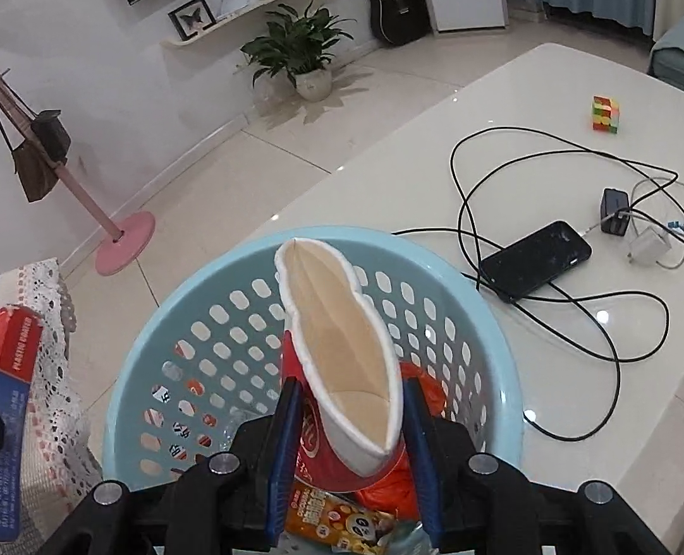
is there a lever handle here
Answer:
no
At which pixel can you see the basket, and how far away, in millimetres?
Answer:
(482, 348), 186 millimetres
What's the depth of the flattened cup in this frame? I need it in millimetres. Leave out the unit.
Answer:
94
